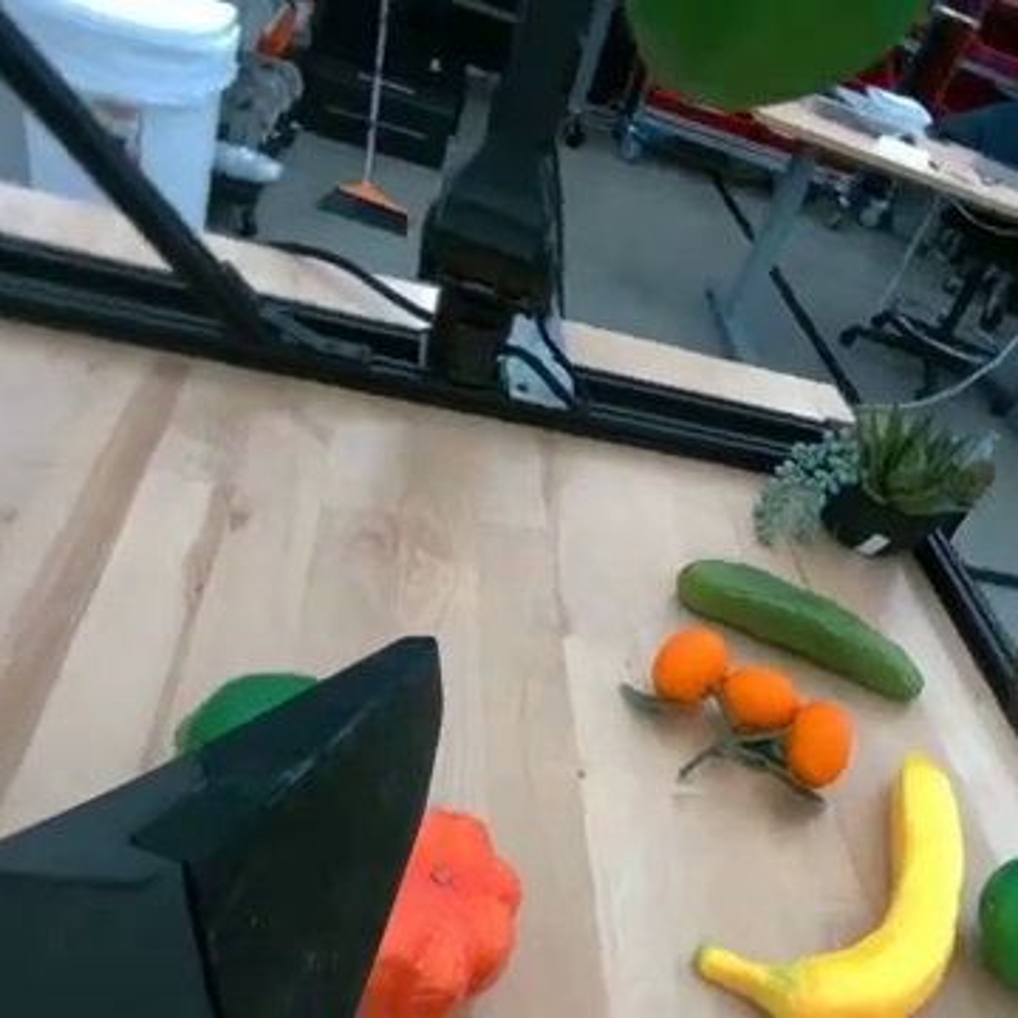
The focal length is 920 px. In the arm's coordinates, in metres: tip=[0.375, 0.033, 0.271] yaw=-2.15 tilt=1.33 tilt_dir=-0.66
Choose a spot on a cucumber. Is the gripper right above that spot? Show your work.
Cucumber: at (730, 592)
Where the gripper would land: below the picture
Error right in the picture ≈ 0.128 m
Error up in the picture ≈ 0.347 m
Picture right, in the arm's axes = (cos(yaw), sin(yaw)) = (cos(-2.15), sin(-2.15)) = (-0.547, -0.837)
Picture up, in the arm's axes = (-sin(yaw), cos(yaw)) = (0.837, -0.547)
Move = error right × picture right + error up × picture up = 0.128 × (-0.547, -0.837) + 0.347 × (0.837, -0.547) = (0.220, -0.297) m
Target = tip + move = (0.375, 0.033) + (0.220, -0.297) = (0.595, -0.264) m
Distance to move = √(0.220² + (-0.297)²) = 0.370 m
Lined up (within 0.02 m)? 0.370 ≥ 0.02, so no
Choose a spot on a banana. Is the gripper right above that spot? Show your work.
Banana: at (875, 979)
Where the gripper would land: below the picture
Error right in the picture ≈ 0.175 m
Error up in the picture ≈ 0.119 m
Picture right, in the arm's axes = (cos(yaw), sin(yaw)) = (cos(-2.15), sin(-2.15)) = (-0.547, -0.837)
Picture up, in the arm's axes = (-sin(yaw), cos(yaw)) = (0.837, -0.547)
Move = error right × picture right + error up × picture up = 0.175 × (-0.547, -0.837) + 0.119 × (0.837, -0.547) = (0.004, -0.212) m
Target = tip + move = (0.375, 0.033) + (0.004, -0.212) = (0.379, -0.179) m
Distance to move = √(0.004² + (-0.212)²) = 0.212 m
Lined up (within 0.02 m)? 0.212 ≥ 0.02, so no
